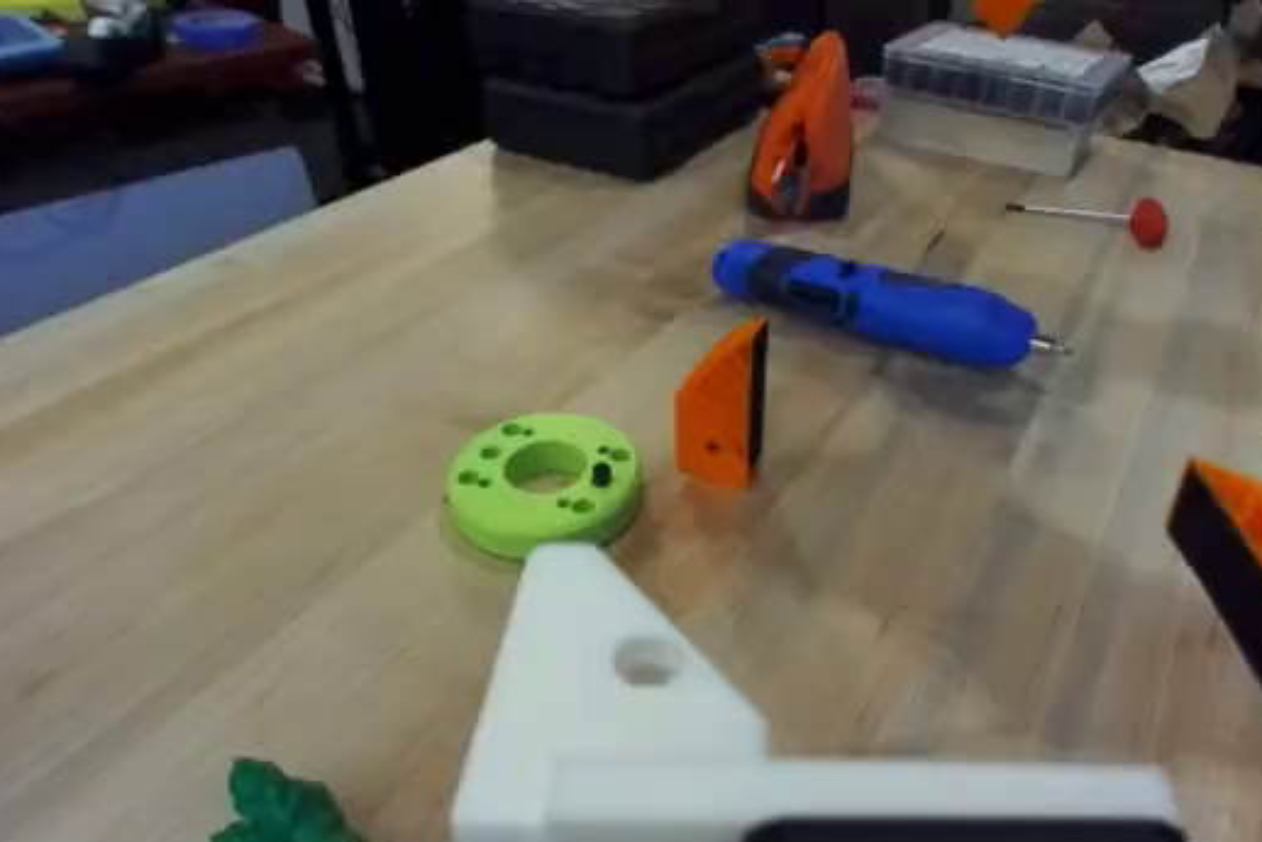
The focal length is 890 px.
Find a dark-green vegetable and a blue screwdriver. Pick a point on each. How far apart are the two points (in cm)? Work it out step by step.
Dark-green vegetable: at (281, 818), depth ≈ 26.6 cm
Blue screwdriver: at (882, 298), depth ≈ 52.6 cm
Gap across the image ≈ 29.3 cm
Depth gap = 52.6 - 26.6 = 26.0 cm
Total distance = √(gap across the image² + depth gap²) = √(29.3² + 26.0²) = 39.2 cm
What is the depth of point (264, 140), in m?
1.539
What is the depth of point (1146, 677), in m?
0.358
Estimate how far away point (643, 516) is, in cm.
41.8
